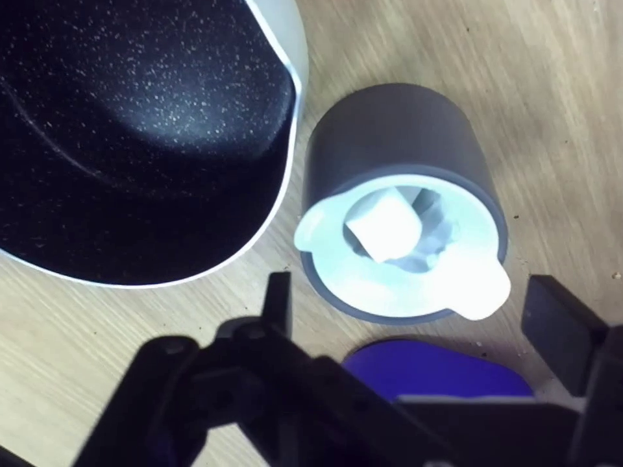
In camera coordinates, the pot near (103, 130) has a depth of 26.8 cm.
The pot near (103, 130) and the mug near (395, 133) sit about 16.5 cm from each other.
The depth of pixel (570, 194) exceeds that of the mug near (395, 133) by 7.0 cm.
Between the white block near (387, 227) and pixel (107, 159), the nearer to the camera turns out to be the white block near (387, 227).
Measured from the camera, pixel (65, 146) is 27.6 cm away.
Pixel (485, 368) lies at roughly 34.6 cm from the camera.
